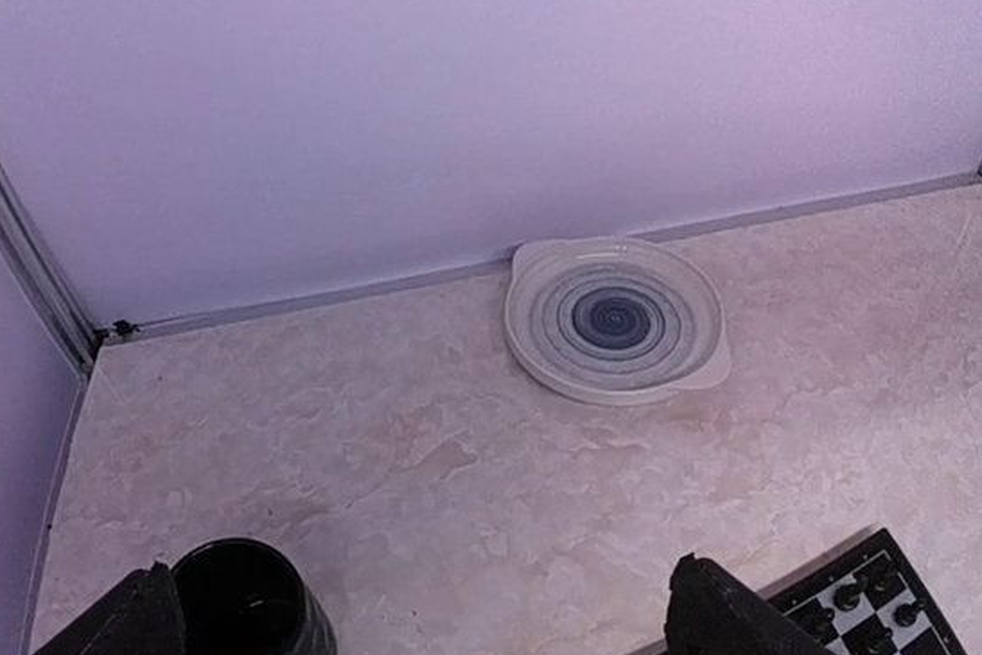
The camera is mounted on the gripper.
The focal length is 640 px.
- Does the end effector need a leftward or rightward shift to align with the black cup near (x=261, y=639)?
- Left.
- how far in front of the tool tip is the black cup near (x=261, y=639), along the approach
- The black cup near (x=261, y=639) is 16.6 cm ahead.
